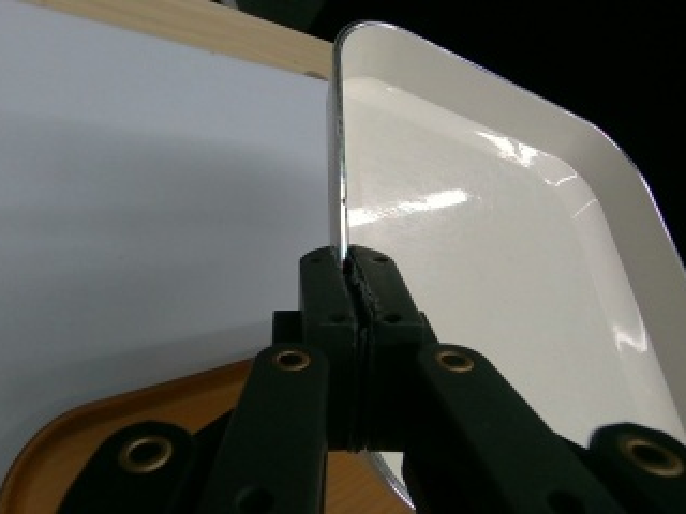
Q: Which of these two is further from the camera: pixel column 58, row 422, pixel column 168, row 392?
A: pixel column 168, row 392
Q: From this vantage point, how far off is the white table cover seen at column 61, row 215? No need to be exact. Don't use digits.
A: eight inches
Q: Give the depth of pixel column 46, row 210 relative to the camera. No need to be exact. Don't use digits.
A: eight inches
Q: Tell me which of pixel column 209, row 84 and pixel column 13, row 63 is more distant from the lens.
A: pixel column 209, row 84
